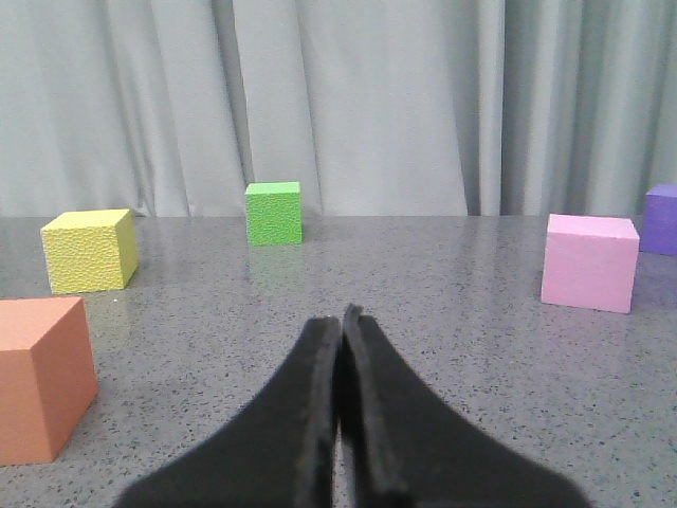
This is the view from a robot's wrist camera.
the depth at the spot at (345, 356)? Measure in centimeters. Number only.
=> 10.6
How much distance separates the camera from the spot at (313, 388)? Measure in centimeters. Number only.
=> 8.2
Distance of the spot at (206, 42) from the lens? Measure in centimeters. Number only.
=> 65.6
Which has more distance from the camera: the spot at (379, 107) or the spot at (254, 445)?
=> spot at (379, 107)
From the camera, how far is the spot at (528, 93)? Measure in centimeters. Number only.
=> 67.6
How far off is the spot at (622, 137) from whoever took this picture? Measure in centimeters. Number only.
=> 66.1
